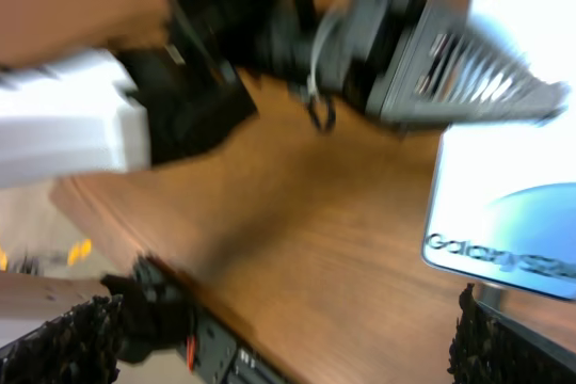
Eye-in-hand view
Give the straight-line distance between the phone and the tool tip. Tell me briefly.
About 0.144 meters.
